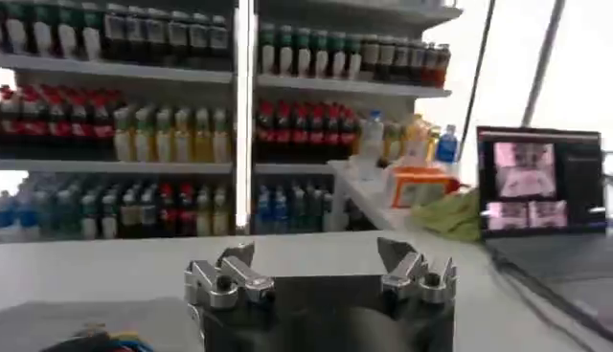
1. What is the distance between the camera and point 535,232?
58.5 centimeters
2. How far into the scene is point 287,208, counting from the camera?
109.5 centimeters
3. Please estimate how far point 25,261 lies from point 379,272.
57.3 centimeters
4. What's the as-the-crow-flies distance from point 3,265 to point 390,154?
99.3 centimeters
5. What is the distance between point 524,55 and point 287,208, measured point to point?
185.4 centimeters
